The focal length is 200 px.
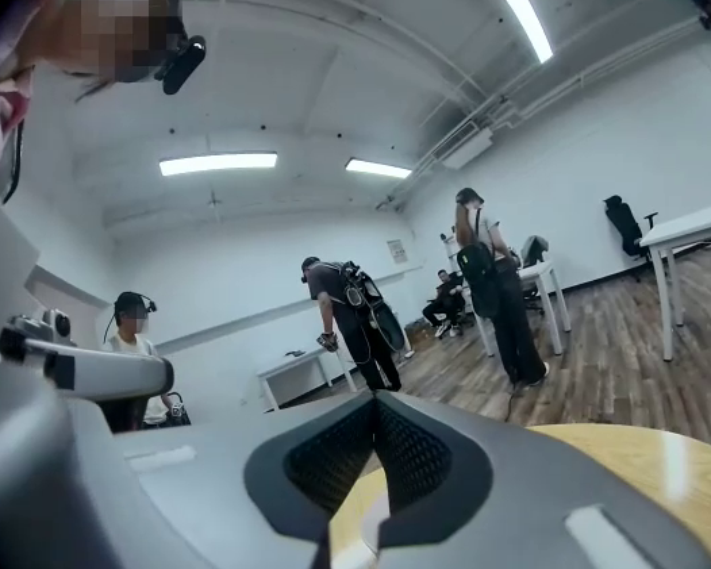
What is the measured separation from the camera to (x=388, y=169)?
110.62 inches

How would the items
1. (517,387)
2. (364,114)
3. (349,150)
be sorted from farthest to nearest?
(349,150)
(364,114)
(517,387)

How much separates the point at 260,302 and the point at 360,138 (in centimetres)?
285.1

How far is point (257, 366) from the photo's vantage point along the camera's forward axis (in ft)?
8.830

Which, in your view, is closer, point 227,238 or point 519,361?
point 519,361

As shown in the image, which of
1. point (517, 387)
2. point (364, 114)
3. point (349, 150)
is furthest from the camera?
point (349, 150)

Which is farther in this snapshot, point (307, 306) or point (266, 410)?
point (307, 306)

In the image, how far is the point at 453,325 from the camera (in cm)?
307.3

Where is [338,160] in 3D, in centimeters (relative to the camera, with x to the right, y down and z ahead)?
(-29.7, -197.4, 302.3)

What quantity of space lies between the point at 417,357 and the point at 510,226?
2686 mm

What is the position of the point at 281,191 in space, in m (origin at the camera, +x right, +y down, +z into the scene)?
(-1.228, -1.538, 3.202)

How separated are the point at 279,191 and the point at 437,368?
11.417 ft

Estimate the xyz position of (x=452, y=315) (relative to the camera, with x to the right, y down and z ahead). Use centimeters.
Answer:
(154.4, 49.1, 303.1)

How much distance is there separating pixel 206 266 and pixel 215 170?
4.366ft

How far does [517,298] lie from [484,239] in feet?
1.512

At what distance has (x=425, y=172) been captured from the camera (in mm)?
3838

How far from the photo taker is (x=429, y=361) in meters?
2.430

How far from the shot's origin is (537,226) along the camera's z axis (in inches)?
97.08

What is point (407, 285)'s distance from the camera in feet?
14.190

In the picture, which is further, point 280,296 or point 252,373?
point 280,296

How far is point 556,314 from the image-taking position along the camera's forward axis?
1.827 metres

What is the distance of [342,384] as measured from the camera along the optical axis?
2834 millimetres

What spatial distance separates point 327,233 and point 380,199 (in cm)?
138.2
